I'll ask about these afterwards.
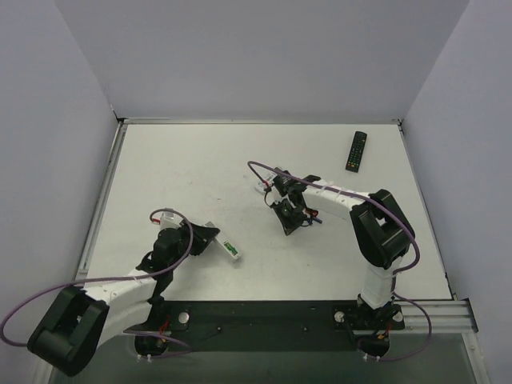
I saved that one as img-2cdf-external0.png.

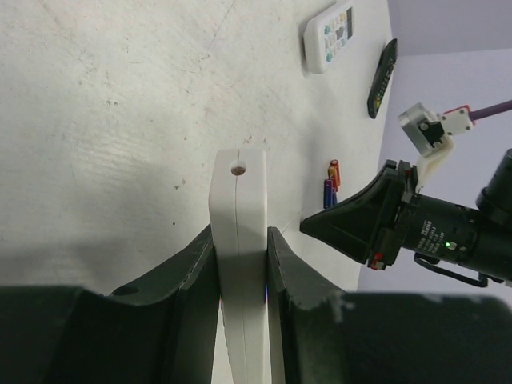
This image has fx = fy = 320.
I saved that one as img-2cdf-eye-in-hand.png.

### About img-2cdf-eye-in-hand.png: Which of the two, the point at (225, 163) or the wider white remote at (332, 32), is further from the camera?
the wider white remote at (332, 32)

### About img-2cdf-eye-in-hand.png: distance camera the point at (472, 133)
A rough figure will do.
approx. 74 cm

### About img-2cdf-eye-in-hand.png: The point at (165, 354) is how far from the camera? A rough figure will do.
approx. 6 cm

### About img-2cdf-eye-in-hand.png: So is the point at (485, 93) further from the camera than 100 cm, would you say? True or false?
false

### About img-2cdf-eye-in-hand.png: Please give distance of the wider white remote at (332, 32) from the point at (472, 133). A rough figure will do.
approx. 62 cm

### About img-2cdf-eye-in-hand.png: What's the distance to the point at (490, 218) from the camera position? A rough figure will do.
approx. 27 cm

